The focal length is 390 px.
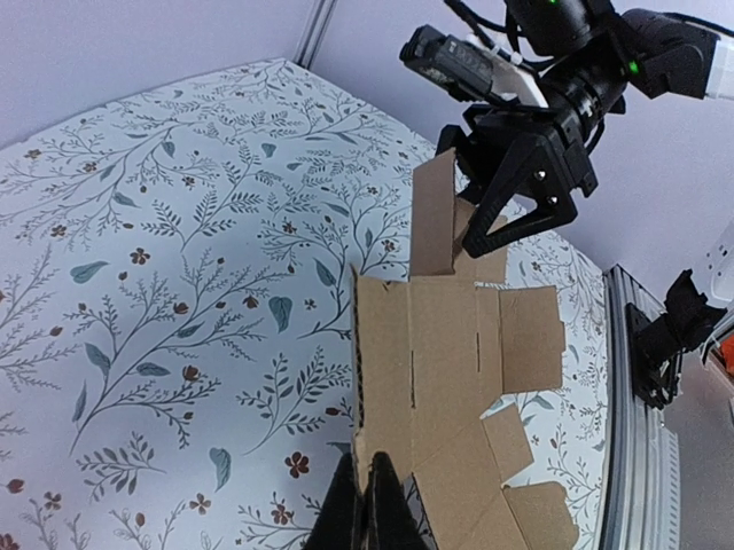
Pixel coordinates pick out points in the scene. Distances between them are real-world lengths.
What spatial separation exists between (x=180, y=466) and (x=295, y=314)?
149 mm

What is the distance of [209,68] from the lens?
0.514 meters

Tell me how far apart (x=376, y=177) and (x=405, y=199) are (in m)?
0.048

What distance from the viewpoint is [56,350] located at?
206 mm

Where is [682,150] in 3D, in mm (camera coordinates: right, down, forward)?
(546, -203, 494)

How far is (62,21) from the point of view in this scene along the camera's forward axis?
26.0cm

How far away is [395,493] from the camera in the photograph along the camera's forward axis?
7.3cm

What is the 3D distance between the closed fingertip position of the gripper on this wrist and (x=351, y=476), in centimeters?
1.5

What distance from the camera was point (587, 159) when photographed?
217 mm

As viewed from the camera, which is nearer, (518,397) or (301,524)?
(301,524)

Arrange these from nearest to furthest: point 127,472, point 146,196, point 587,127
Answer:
point 127,472, point 587,127, point 146,196

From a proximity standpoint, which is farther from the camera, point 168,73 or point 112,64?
point 168,73

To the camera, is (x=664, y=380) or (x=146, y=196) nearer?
(x=146, y=196)

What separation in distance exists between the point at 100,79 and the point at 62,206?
0.196 meters

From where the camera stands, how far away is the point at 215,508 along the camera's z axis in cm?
19.2

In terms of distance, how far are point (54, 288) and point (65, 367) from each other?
68mm

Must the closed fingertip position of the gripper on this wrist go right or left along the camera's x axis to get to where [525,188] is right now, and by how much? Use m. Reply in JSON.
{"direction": "right", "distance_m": 0.101}

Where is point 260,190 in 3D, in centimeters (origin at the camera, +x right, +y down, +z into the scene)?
(-10.6, -8.1, 38.8)

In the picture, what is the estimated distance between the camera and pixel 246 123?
0.461 m

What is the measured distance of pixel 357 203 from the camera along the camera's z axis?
43.8cm

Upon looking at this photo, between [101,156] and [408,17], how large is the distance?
545 millimetres

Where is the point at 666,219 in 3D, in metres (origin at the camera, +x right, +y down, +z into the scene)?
(0.553, -0.091, 0.563)

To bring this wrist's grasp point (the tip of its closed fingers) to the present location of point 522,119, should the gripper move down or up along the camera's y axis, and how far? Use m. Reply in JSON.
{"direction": "up", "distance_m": 0.146}

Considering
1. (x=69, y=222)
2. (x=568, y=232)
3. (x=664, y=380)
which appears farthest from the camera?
(x=568, y=232)

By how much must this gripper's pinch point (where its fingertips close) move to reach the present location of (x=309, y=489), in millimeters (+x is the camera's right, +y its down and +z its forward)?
(-35, 89, 130)

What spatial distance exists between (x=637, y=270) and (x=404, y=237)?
53.5 cm

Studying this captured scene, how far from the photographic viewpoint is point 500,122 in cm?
23.0
